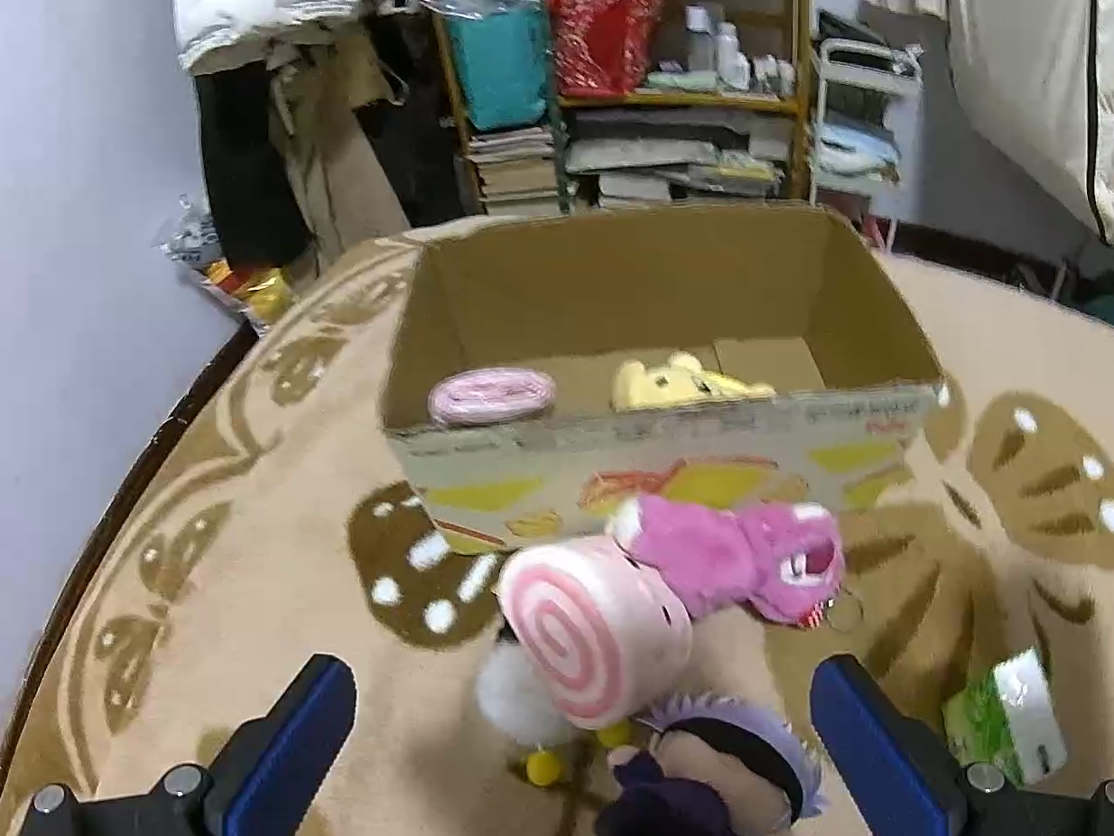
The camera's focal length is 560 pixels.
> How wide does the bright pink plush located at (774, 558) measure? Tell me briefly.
Somewhere near 4.3 centimeters.
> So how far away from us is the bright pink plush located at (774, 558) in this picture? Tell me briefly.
Maybe 23.1 centimeters.
